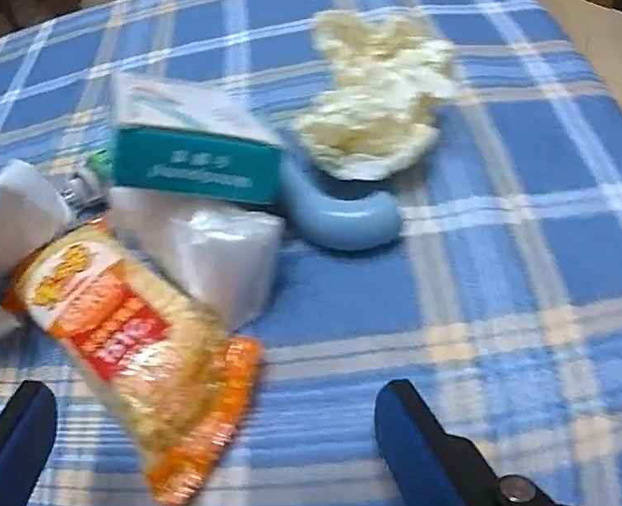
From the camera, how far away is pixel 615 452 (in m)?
0.119

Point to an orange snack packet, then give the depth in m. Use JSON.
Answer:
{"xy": [146, 341], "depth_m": 0.136}

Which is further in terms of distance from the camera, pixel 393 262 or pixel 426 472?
pixel 393 262

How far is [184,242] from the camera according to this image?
0.146 meters

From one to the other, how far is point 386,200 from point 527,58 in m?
0.139

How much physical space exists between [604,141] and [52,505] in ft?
0.821

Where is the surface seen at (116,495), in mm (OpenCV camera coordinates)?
(-54, 72, 128)

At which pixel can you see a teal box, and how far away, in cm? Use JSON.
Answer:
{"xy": [187, 148], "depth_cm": 13.4}

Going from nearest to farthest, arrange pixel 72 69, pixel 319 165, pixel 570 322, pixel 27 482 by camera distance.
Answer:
1. pixel 27 482
2. pixel 570 322
3. pixel 319 165
4. pixel 72 69

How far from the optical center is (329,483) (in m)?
0.126

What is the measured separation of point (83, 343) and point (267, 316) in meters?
0.058

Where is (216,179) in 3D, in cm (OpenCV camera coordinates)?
(-2.7, -2.1, 14.2)

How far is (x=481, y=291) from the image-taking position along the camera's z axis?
6.14 inches

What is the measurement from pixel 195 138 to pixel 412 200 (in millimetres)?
84

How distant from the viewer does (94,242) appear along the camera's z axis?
159 millimetres

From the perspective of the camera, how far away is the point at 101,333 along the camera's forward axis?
137 mm

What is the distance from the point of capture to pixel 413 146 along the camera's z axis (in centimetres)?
17.0

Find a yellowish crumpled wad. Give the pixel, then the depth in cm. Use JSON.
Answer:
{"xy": [376, 103], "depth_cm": 16.5}

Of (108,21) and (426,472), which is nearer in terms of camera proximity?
(426,472)

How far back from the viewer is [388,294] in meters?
0.160

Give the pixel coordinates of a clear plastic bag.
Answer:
(212, 251)
